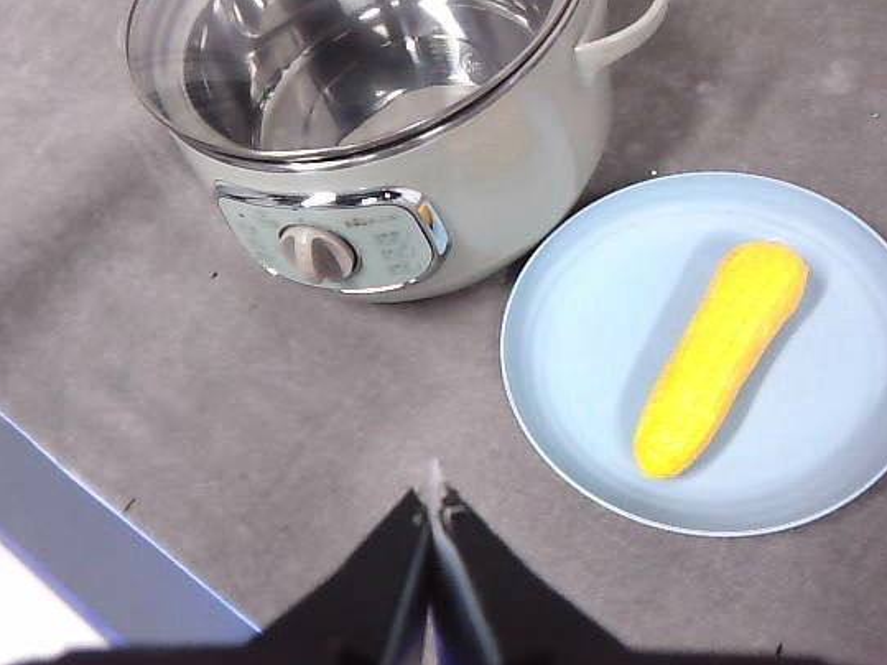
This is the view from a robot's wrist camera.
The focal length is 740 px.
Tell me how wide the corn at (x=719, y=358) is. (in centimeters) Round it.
The corn at (x=719, y=358): about 3 centimeters.
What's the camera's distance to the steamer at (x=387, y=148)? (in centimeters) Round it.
I'd estimate 33 centimeters.
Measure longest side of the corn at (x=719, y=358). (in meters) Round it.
0.13 meters or so.
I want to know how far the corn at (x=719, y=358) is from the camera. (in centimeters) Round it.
34 centimeters.
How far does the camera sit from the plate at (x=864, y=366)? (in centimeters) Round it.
Around 36 centimeters.
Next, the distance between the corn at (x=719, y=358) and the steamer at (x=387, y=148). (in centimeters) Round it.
roughly 18 centimeters
